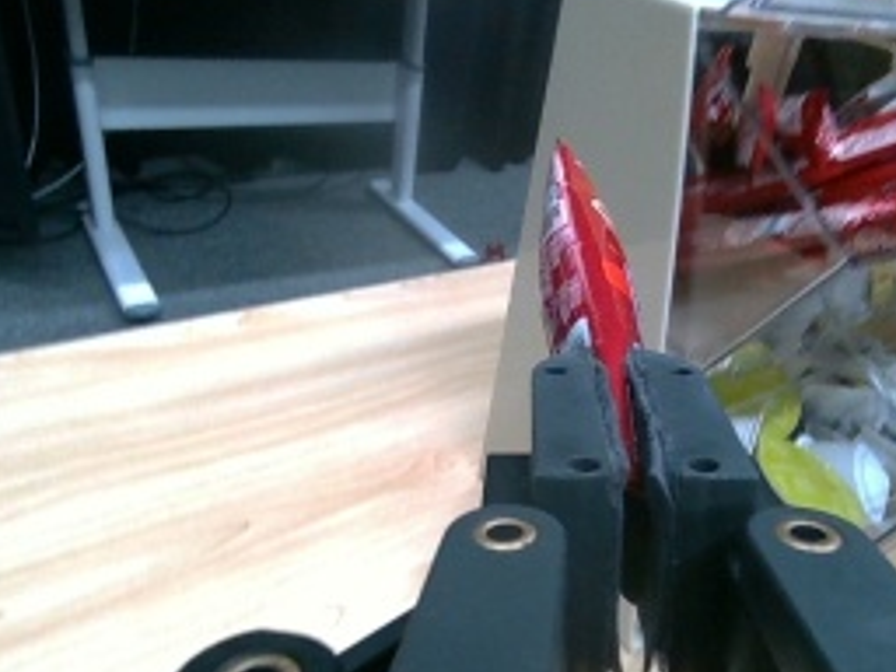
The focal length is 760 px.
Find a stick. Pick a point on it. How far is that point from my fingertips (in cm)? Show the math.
Where the fingertips would meet: pixel (600, 422), depth: about 11.4 cm
Stick: pixel (589, 281), depth: about 13.2 cm
Ahead = object depth - fingertip depth = 13.2 - 11.4 = 1.8 cm
Right of the fingertips: about 0.0 cm
Down from the fingertips: about -2.3 cm
Straight-line distance = sqrt(ahead^2 + right^2 + down^2) = sqrt(1.8^2 + 0.0^2 + (-2.3)^2) = 2.9 cm
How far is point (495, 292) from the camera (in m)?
0.568
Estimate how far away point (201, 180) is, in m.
2.031
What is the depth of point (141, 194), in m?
1.918
